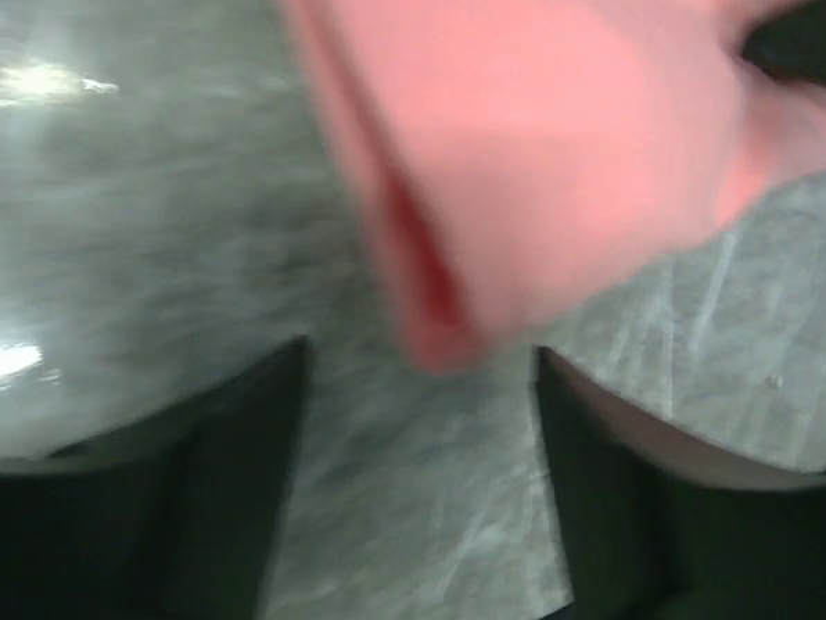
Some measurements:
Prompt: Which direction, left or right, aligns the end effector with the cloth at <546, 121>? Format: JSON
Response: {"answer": "right"}

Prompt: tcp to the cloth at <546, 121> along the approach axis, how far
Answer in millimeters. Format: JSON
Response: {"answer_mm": 73}

